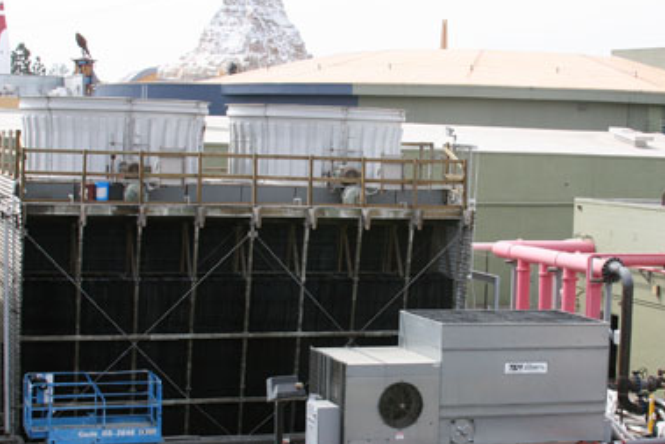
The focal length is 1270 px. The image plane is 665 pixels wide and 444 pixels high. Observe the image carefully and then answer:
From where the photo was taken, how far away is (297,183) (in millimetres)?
28023

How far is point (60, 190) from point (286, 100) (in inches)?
1600

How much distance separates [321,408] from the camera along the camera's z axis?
71.7ft

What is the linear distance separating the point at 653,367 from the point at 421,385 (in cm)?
1500

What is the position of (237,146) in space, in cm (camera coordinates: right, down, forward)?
(-211, -168, 2844)

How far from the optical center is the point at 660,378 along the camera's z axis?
30596mm

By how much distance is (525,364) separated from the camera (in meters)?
22.6

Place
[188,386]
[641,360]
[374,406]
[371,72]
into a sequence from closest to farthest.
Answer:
[374,406] < [188,386] < [641,360] < [371,72]

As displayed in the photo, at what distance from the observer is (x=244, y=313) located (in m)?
26.7

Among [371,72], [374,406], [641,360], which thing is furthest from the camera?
[371,72]

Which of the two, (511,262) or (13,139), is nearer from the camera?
(13,139)

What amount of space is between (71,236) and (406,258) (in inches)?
285

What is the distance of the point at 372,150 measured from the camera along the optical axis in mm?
28452

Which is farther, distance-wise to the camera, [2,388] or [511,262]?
[511,262]

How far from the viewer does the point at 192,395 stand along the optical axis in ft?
88.0

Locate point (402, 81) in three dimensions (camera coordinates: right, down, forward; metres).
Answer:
(3.49, -6.99, 63.08)

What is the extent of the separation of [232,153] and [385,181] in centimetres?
335

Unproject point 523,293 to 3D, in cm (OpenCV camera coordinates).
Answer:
(533, 201, 3514)

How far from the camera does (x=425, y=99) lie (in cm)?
6169

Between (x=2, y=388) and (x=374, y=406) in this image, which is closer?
(x=374, y=406)

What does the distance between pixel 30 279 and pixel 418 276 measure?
826 cm

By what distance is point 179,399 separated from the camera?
26.7 metres

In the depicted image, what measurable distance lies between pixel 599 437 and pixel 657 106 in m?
42.3
